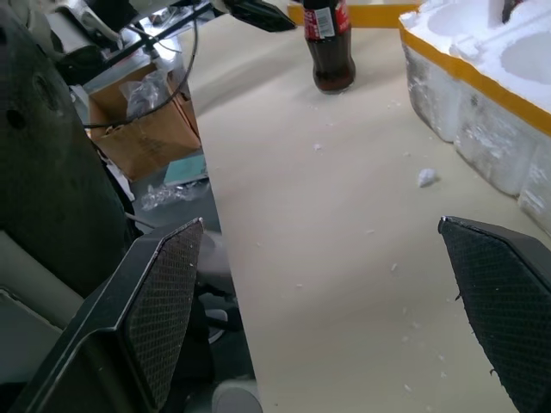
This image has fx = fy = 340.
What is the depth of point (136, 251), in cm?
7.2
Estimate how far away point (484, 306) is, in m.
0.079
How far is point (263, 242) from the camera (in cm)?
32.9
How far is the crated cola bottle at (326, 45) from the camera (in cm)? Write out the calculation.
Real size ≈ 4.8 cm
Edge pixels: (309, 47), (350, 43)
Apparent size = √((350 - 309)² + (47 - 43)²) = 41 px
Depth = focal length · real size / apparent size = 340 · 4.8 / 41 = 39.8 cm
